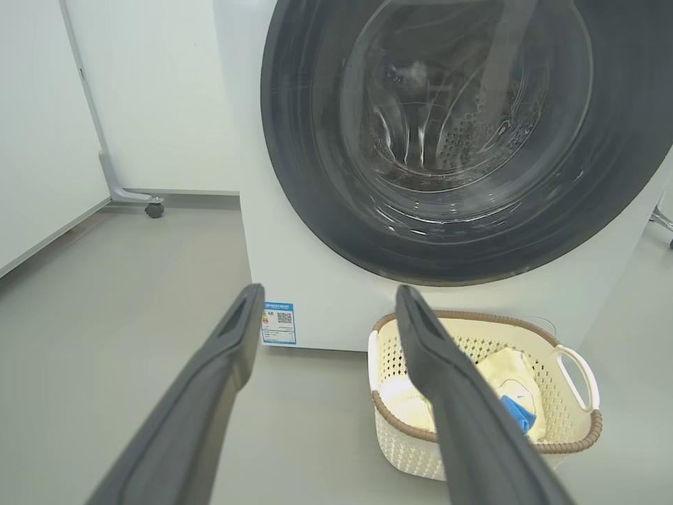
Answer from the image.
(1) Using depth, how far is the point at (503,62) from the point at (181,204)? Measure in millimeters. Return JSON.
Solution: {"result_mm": 1171}
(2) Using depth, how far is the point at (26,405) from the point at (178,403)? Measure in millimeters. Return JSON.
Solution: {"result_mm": 763}
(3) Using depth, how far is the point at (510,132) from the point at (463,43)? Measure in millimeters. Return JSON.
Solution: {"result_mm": 134}
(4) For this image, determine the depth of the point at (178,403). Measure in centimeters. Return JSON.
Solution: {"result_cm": 7}
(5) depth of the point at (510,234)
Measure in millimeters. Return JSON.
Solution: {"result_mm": 472}
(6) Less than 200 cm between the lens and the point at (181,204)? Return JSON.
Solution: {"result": true}
